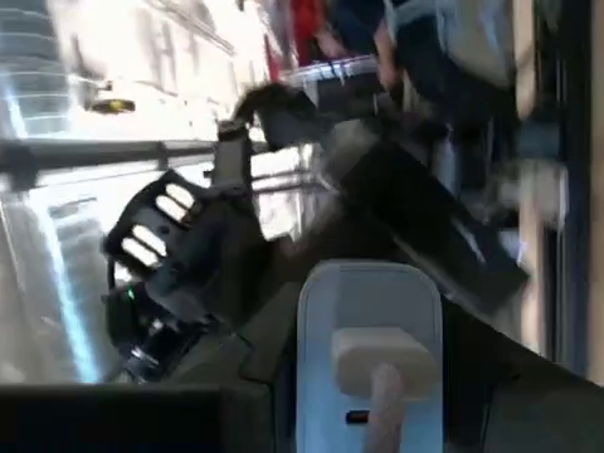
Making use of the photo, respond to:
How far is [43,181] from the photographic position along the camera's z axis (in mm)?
1859

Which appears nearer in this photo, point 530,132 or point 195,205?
point 195,205

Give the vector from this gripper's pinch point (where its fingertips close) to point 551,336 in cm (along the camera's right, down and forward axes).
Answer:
(26.8, 10.5, 33.6)

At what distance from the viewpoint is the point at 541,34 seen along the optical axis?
1.195 ft

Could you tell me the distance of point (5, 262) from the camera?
229.7 centimetres

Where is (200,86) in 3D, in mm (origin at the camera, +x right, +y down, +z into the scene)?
(-1072, -1492, 4396)

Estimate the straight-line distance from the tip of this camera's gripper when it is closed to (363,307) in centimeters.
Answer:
2.6

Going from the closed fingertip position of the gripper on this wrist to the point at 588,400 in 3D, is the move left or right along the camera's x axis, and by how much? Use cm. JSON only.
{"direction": "right", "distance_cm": 2.3}

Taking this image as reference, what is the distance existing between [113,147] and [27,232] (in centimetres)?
65.6

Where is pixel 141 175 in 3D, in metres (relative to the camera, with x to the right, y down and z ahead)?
(-1.018, -0.324, 2.647)

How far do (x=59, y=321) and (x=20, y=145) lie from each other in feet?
3.71

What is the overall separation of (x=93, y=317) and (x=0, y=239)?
0.67 meters

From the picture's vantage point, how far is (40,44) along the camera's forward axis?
7.617 feet

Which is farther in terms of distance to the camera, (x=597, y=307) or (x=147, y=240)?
(x=597, y=307)

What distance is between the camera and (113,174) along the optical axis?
2.35 m

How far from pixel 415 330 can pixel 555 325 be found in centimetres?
44.2

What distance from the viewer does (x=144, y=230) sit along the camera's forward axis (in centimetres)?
20.4

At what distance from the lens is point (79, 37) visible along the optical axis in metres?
3.10

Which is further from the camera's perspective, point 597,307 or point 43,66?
point 43,66

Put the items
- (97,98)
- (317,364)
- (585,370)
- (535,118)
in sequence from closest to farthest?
1. (585,370)
2. (317,364)
3. (535,118)
4. (97,98)

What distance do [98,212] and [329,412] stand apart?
288.1cm

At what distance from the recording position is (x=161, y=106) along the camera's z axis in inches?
151.13

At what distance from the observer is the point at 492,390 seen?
77mm

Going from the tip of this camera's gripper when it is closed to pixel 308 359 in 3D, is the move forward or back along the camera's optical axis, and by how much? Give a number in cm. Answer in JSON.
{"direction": "back", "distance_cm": 2.6}

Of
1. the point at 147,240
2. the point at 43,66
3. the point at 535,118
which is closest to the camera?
the point at 147,240

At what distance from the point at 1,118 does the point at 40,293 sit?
96.6cm

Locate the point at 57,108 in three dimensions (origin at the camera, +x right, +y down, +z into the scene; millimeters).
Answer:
(-1416, -682, 2421)
